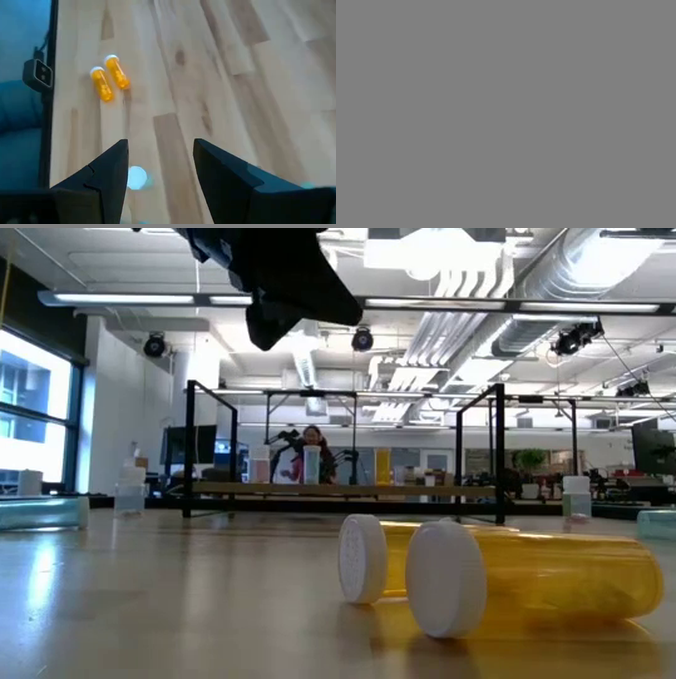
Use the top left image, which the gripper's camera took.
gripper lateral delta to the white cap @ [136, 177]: Left 0.024 meters.
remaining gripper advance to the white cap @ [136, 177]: 0.151 meters.
